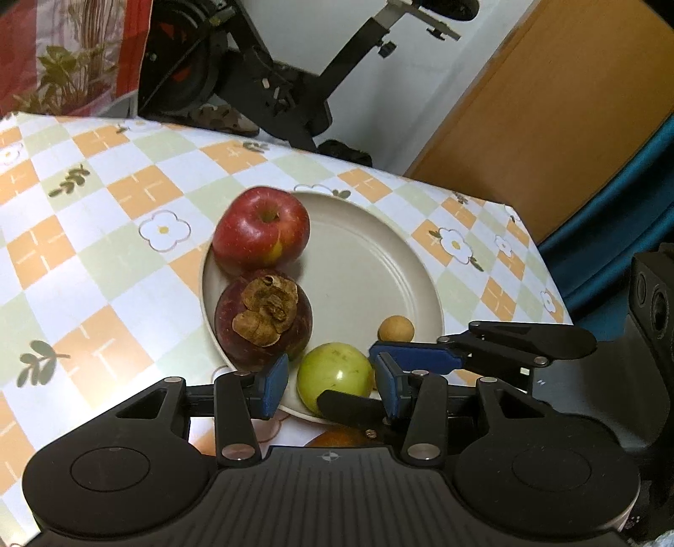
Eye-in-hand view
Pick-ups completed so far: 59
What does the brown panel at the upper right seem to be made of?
It seems to be made of wood.

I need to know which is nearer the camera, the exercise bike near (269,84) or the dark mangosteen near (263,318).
dark mangosteen

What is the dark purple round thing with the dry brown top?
A mangosteen

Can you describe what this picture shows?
Black gripper jaws reach toward a pale plate holding several round fruits, on a table with a checked, flowered cloth.

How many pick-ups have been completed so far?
59 pick-ups have been completed so far.

